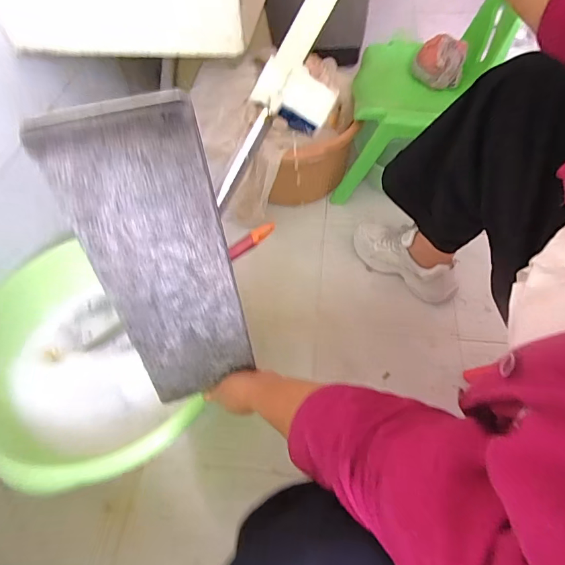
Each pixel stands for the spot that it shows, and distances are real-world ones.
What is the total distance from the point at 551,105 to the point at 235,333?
0.495 metres

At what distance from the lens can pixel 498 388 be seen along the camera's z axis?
23.0 cm

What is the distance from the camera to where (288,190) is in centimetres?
105.4

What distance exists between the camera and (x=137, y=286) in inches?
18.06

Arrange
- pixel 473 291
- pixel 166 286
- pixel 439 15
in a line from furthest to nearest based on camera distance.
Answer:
1. pixel 439 15
2. pixel 473 291
3. pixel 166 286

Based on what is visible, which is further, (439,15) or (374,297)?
(439,15)

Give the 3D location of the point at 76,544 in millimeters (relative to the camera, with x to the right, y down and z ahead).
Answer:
(-355, 451, 687)

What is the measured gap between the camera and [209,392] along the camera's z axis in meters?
0.612

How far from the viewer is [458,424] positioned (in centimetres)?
24.3

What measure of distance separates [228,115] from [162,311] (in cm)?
57.8

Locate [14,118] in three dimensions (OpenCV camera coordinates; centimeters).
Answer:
(-55.7, -34.1, 82.9)

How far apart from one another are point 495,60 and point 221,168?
63.7cm

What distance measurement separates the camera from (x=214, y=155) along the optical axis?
90.6 centimetres

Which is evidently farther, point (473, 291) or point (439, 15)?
point (439, 15)

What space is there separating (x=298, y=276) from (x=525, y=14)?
0.651 metres

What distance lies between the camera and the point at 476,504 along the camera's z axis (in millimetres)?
179

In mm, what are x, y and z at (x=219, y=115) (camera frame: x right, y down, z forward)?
(-141, -376, 897)

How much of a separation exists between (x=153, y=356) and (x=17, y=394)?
1.016 feet

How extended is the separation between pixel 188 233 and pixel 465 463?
33.6 centimetres

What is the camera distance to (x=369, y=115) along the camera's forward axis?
2.891 feet

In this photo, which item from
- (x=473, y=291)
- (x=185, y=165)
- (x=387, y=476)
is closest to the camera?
(x=387, y=476)

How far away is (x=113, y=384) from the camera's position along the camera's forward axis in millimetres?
717
